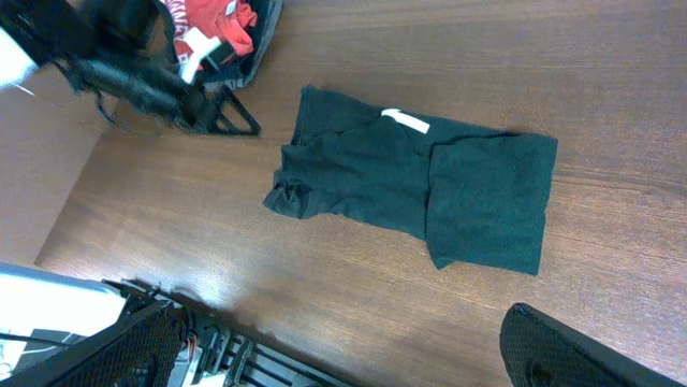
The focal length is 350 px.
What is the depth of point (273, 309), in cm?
54.1
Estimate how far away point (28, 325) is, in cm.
36.7
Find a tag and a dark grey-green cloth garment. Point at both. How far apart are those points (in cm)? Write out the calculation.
Tag: at (402, 117), depth ≈ 55.1 cm
Dark grey-green cloth garment: at (449, 186), depth ≈ 46.7 cm
Offset across the image ≈ 12.0 cm
Depth offset = 55.1 - 46.7 = 8.4 cm
Distance = √(offset across the image² + depth offset²) = √(12.0² + 8.4²) = 14.6 cm
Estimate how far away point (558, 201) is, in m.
0.44
